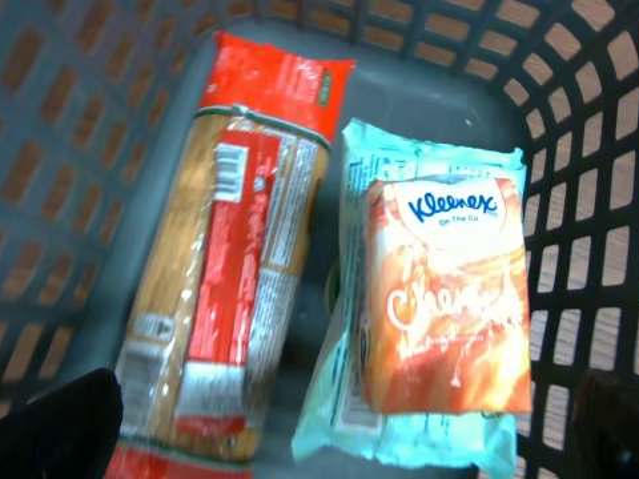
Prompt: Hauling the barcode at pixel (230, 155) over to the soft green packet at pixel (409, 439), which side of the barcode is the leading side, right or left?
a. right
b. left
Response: a

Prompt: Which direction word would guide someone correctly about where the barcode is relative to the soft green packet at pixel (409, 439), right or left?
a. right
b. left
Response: b

